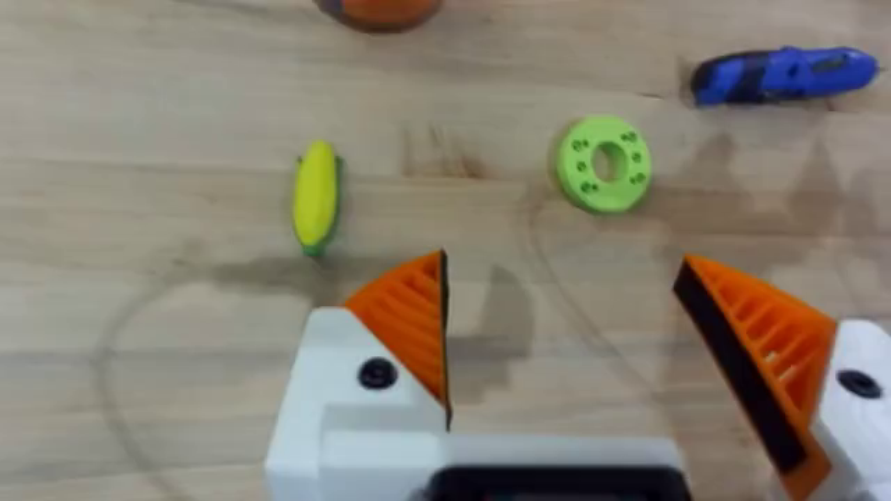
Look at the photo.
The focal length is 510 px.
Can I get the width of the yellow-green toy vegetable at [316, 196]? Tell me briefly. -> The width across the yellow-green toy vegetable at [316, 196] works out to 3.6 centimetres.
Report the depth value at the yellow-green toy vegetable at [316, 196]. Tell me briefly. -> The camera sees the yellow-green toy vegetable at [316, 196] at a depth of 39.1 centimetres.
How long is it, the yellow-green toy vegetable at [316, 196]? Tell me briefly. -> Taking its longest dimension, the yellow-green toy vegetable at [316, 196] measures about 9.1 centimetres.
